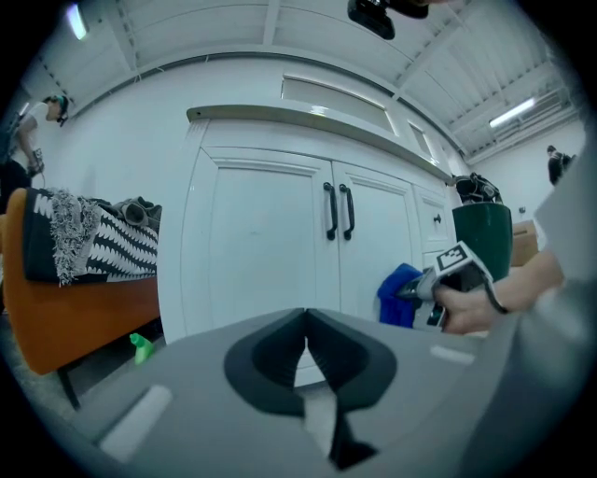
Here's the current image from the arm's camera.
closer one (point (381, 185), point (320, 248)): point (320, 248)
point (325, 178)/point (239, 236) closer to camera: point (239, 236)
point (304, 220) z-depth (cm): 26.3
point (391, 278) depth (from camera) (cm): 26.5
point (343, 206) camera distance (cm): 28.7
